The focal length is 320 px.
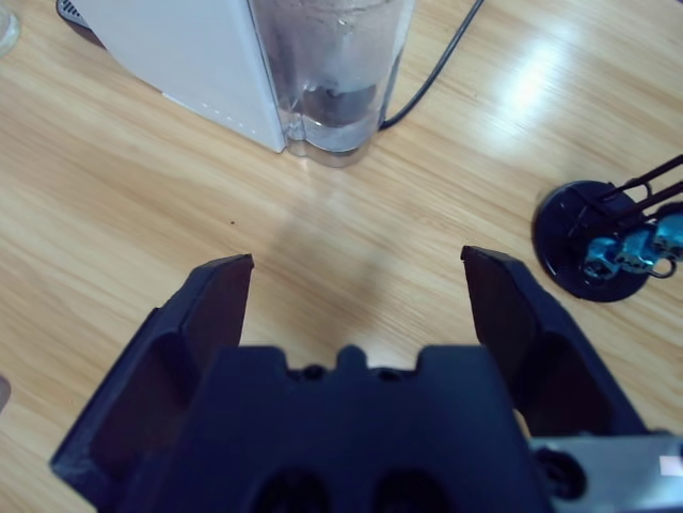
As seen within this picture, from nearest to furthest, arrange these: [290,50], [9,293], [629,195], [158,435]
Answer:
[158,435] < [290,50] < [9,293] < [629,195]

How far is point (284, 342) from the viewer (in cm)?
25.2

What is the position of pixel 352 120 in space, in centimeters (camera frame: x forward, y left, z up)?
(22.7, -0.2, 10.9)

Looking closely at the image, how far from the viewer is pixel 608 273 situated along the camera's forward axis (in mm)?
240

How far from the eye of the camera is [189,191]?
272mm

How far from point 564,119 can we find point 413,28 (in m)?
0.174

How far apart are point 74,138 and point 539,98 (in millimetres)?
436

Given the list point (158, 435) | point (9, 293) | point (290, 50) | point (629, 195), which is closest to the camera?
point (158, 435)

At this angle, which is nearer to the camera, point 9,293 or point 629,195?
point 9,293

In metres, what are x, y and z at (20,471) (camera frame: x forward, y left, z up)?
(0.222, 0.247, -0.150)

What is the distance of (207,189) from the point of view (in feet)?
0.897

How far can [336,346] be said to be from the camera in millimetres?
254

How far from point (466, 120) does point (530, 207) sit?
0.334ft

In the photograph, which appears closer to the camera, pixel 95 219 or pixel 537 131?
pixel 95 219

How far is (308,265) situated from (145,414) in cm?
20.3

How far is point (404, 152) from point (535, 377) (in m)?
0.252

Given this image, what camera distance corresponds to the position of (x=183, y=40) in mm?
199

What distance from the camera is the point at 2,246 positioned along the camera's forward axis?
0.254 m

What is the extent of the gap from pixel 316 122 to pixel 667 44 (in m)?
0.425

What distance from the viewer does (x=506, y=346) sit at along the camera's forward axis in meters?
0.089

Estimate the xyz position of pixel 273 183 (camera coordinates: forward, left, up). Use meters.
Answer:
(0.278, 0.067, 0.078)

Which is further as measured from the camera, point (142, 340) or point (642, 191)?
point (642, 191)

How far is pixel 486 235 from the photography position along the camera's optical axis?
27.9 cm
